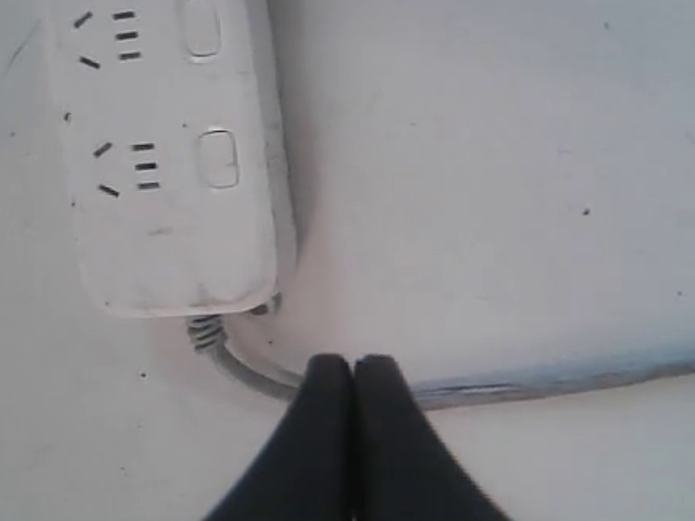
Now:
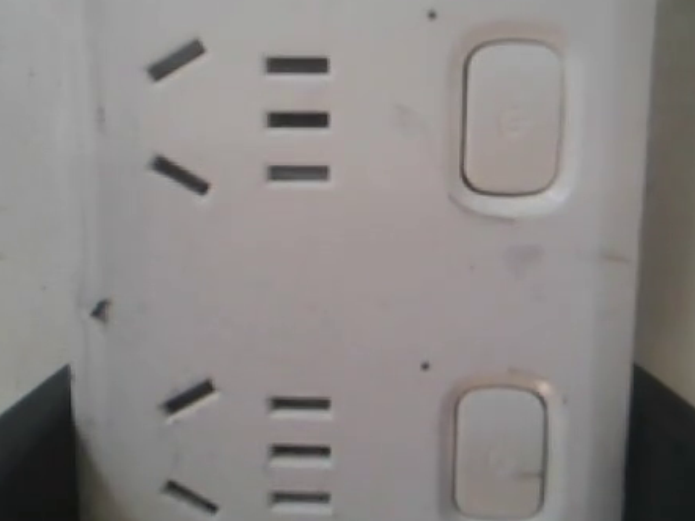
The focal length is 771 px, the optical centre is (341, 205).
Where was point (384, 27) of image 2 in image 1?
out of view
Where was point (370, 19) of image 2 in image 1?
out of view
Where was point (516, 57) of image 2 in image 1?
out of view
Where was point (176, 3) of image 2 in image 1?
out of view
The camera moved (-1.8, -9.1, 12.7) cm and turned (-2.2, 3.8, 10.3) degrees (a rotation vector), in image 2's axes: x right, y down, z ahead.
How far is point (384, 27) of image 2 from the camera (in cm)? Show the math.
Same point in image 1: out of view, so can't triangulate
Depth by eye ≈ 7.9 cm
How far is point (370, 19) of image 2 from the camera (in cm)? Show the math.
Same point in image 1: out of view, so can't triangulate
Depth by eye ≈ 7.8 cm
